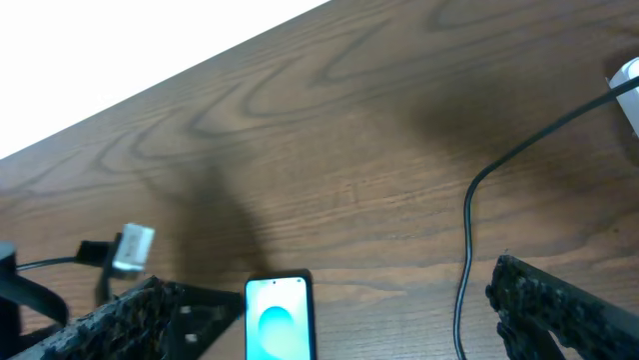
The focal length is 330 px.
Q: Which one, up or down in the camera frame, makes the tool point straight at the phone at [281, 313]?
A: down
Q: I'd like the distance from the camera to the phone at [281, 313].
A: ~12.4 inches
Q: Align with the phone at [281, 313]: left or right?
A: left
